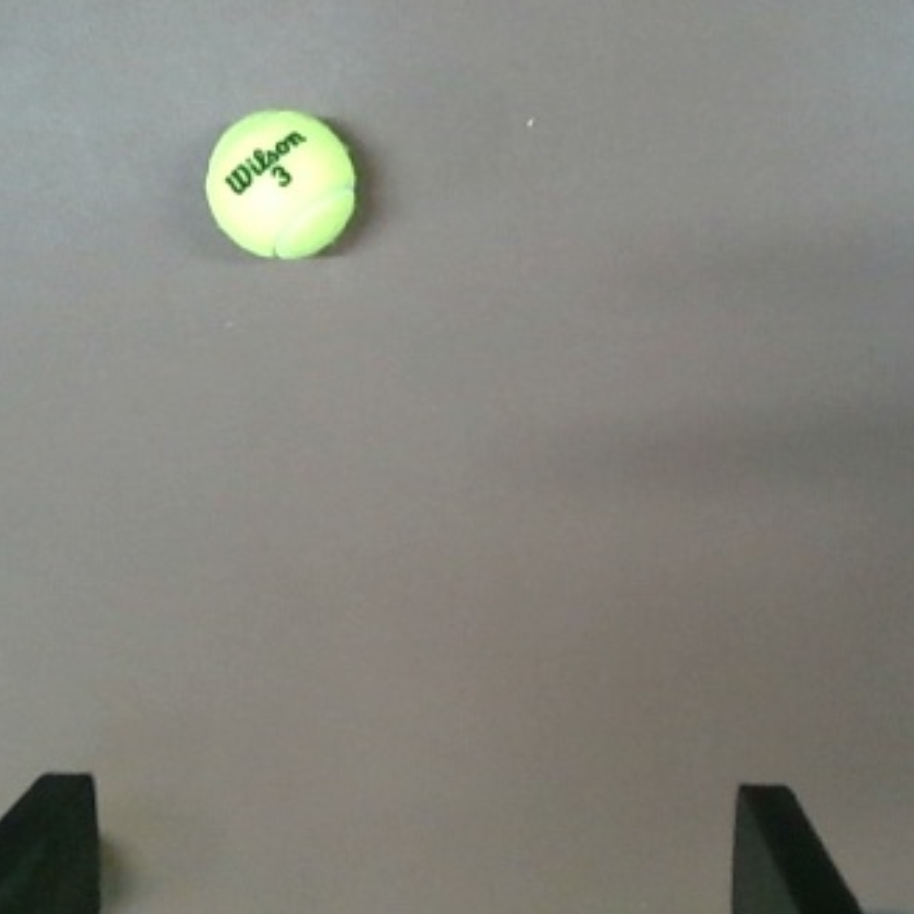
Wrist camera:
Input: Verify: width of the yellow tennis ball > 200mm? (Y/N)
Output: N
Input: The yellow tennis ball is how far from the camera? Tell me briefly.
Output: 487mm or so.
